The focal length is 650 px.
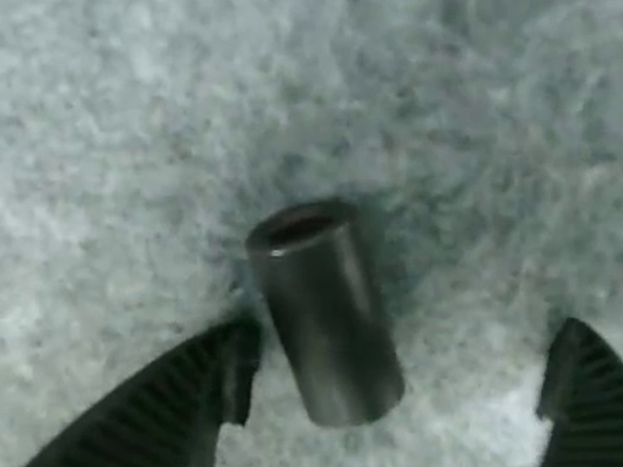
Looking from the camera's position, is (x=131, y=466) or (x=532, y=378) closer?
(x=131, y=466)

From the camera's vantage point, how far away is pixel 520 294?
0.121m

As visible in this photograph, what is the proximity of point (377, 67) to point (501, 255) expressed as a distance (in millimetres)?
41

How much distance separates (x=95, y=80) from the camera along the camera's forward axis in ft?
0.332

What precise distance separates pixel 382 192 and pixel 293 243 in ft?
0.065

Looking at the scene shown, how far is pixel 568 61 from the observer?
0.106 m

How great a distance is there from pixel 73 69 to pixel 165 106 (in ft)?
0.048

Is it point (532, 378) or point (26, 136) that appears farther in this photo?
point (532, 378)

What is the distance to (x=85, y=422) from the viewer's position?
0.093 meters

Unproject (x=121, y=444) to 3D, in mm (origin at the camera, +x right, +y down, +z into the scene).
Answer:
(-26, 29, 91)

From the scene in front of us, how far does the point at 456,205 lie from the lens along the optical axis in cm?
11.4

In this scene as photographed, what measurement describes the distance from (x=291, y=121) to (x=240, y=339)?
0.038m

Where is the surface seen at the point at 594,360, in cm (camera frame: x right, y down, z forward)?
(4.6, 2.0, 10.8)

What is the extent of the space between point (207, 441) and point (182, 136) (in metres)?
0.048

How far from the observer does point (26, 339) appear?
116 mm

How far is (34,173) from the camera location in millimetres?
105

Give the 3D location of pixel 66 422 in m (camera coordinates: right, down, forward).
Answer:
(-0.045, 0.035, 0.122)

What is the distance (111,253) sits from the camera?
0.111 m

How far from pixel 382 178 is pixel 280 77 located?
2.4 centimetres

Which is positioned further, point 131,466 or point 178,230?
point 178,230

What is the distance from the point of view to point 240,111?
0.105m
